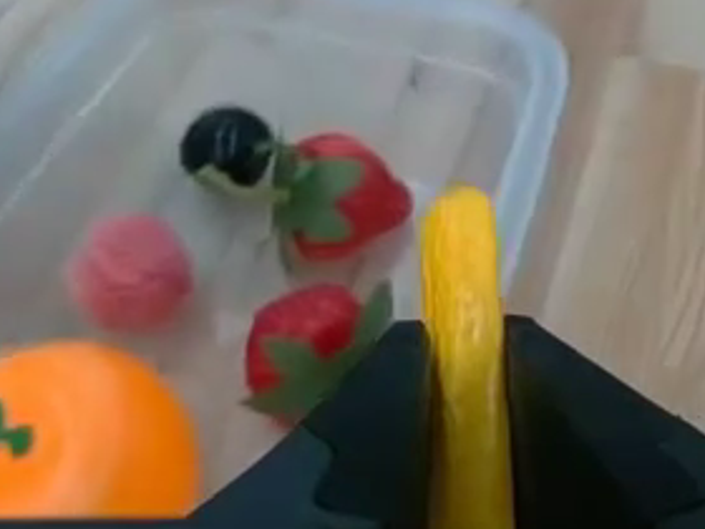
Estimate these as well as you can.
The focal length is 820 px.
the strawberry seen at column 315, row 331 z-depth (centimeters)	17.2
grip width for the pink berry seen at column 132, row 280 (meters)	0.028
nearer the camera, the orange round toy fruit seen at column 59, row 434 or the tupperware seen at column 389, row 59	orange round toy fruit
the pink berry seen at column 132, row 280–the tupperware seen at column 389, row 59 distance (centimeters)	11.9
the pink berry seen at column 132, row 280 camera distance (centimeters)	19.2
